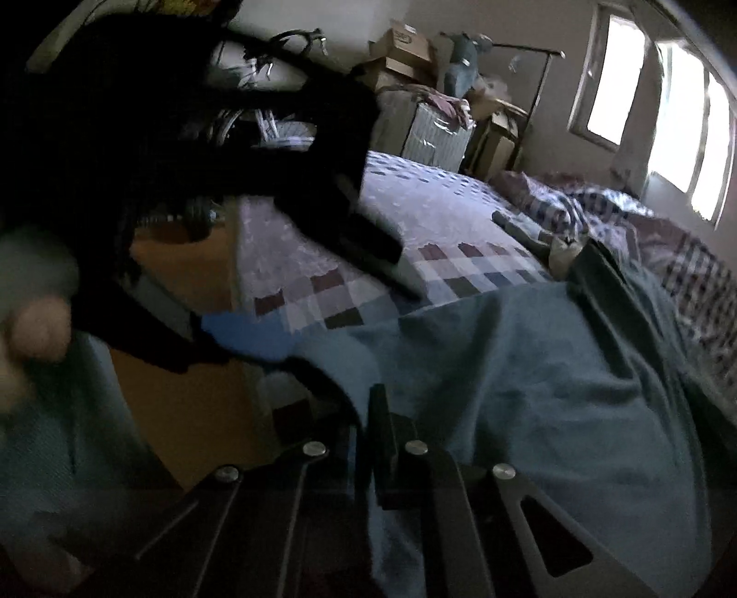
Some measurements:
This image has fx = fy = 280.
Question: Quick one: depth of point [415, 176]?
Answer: 48.7 cm from the camera.

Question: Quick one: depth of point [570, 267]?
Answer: 26.5 cm from the camera.

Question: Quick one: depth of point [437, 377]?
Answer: 15.2 cm from the camera.

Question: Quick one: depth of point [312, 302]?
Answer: 20.4 cm from the camera.

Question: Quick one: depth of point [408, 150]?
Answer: 106.3 cm from the camera.

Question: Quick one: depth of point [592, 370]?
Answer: 16.0 cm from the camera.

